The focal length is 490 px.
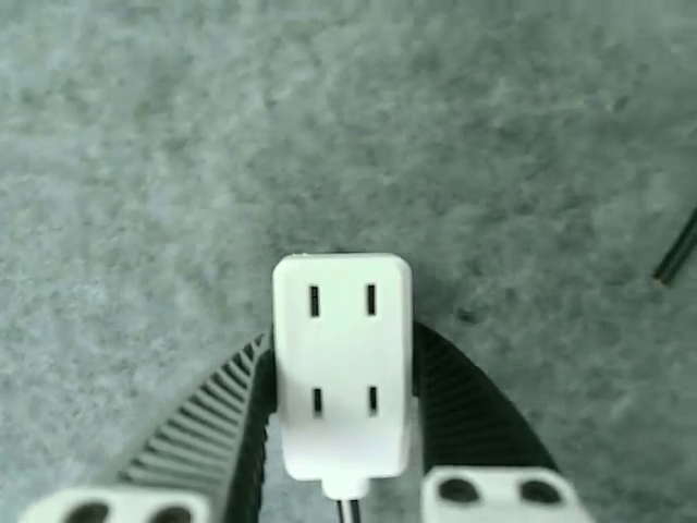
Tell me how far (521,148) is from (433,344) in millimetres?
46

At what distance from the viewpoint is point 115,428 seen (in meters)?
0.12

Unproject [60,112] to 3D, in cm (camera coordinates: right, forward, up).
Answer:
(-5.7, 10.3, 3.0)

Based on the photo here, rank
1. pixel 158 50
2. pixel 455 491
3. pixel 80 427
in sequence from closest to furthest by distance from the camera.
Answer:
pixel 455 491 < pixel 158 50 < pixel 80 427

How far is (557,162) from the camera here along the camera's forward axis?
0.10 metres

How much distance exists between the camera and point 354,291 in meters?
0.10

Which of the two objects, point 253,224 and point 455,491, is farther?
point 253,224

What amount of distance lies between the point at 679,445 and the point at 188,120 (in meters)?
0.14

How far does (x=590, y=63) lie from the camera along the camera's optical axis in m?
0.10

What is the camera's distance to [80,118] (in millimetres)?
103

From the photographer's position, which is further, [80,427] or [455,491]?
[80,427]

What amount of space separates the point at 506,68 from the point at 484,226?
0.03 meters

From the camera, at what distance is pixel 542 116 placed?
10.2 cm

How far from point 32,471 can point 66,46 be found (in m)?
0.10

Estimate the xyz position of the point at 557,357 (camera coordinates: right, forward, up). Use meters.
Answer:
(0.051, 0.116, -0.024)

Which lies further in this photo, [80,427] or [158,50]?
[80,427]

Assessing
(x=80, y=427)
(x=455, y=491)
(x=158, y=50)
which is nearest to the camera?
(x=455, y=491)

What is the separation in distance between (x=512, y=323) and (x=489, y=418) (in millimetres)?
33

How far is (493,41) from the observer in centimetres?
9.9

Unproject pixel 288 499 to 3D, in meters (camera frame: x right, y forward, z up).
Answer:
(-0.012, 0.124, -0.060)

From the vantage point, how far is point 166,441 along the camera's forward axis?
8.3 centimetres

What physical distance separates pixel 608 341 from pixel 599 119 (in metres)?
0.05

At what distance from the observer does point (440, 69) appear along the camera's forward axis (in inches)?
3.94
